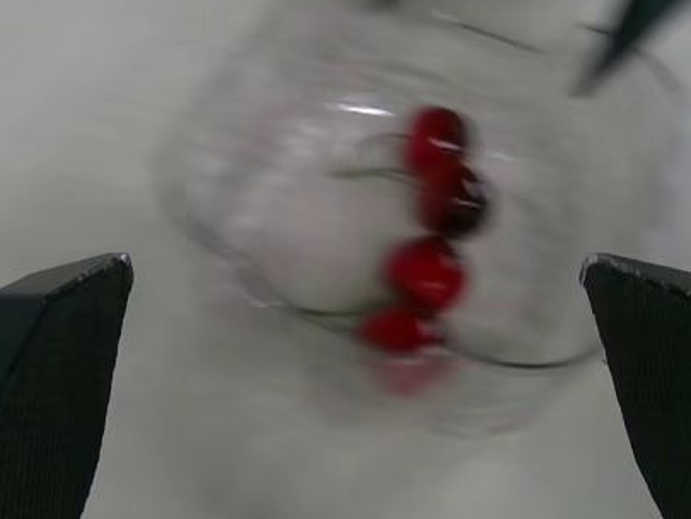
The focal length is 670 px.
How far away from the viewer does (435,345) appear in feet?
0.80

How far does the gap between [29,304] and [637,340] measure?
0.245 feet

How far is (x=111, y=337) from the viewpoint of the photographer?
9.1 centimetres

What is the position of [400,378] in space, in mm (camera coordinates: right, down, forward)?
(19, 42, 245)

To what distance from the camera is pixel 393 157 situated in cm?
30.6

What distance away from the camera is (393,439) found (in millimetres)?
234

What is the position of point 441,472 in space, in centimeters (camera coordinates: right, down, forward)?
(3.1, 6.9, 22.7)

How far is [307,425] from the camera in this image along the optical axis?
23.3 centimetres

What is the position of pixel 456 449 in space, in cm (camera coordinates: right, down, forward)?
(3.7, 6.3, 23.1)

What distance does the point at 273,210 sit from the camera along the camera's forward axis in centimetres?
28.5

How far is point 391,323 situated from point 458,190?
0.07 metres

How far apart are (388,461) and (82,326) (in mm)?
167

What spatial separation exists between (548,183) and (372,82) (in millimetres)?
96

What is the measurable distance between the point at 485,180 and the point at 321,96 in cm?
8.8

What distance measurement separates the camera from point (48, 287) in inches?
2.94

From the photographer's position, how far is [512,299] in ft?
0.87

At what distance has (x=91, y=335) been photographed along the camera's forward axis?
0.271ft
